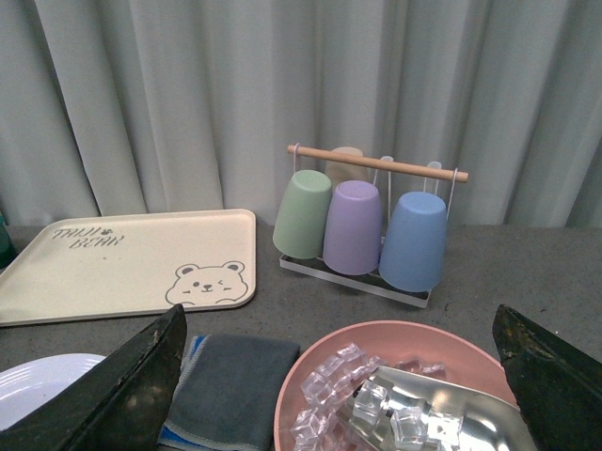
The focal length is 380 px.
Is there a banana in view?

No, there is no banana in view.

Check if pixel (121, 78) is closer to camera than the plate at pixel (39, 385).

Nope.

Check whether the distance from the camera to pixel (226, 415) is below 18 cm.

Nope.

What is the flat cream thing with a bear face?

It looks like a cream tray or board with a bear drawing on it.

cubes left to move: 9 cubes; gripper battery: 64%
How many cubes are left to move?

9 cubes

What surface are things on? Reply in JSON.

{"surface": "dark grey tabletop"}

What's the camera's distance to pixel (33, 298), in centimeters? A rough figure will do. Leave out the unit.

53

